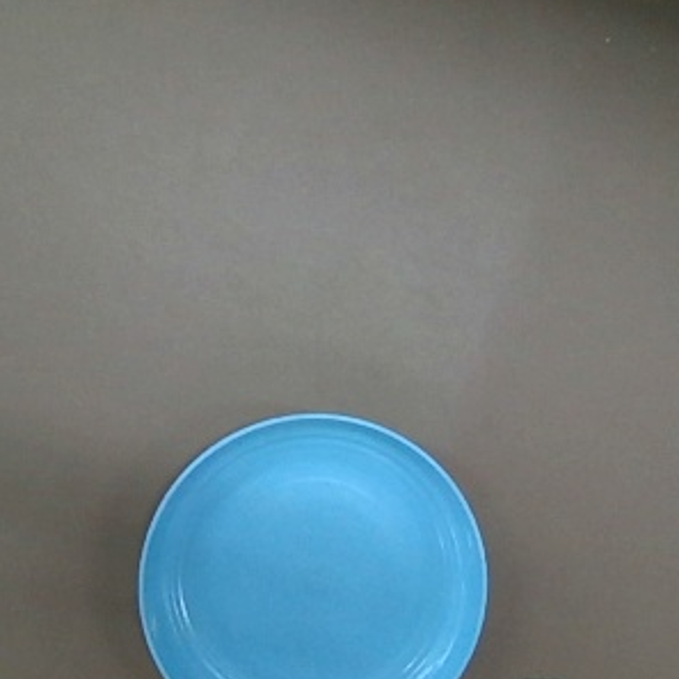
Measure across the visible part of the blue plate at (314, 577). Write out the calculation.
Actual span: about 19.6 cm
Opposite edges: (140, 586), (485, 586)
Apparent span = 485 - 140 = 345 px
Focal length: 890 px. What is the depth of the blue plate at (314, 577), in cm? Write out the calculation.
Distance from the camera = focal length * actual span / apparent span = 890 * 19.6 / 345 = 50.6 cm
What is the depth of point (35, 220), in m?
0.511
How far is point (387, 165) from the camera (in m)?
0.523
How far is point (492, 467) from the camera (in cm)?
53.1
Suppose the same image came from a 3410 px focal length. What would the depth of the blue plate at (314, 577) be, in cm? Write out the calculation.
Distance from the camera = focal length * actual span / apparent span = 3410 * 19.6 / 345 = 193.7 cm
